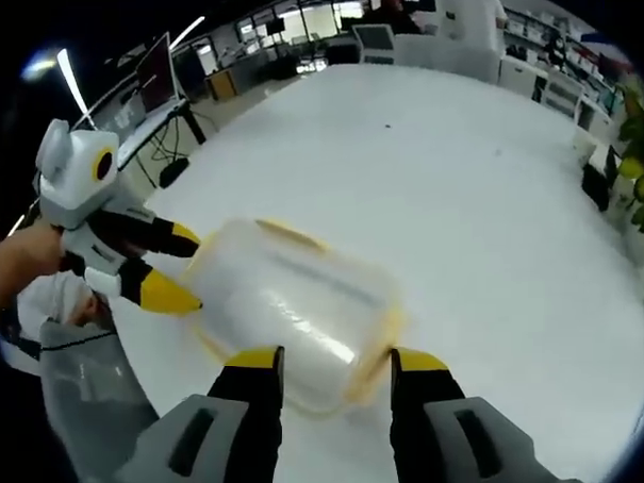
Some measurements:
the spot at (488, 213) z distance from camera: 0.225m
the spot at (397, 204) distance from the spot at (260, 230): 0.177m
extra depth of the spot at (269, 166) over the spot at (397, 204): 0.109m
the spot at (293, 297) distance to camera: 0.219m
the spot at (293, 297) to the spot at (320, 433) dist: 0.137m
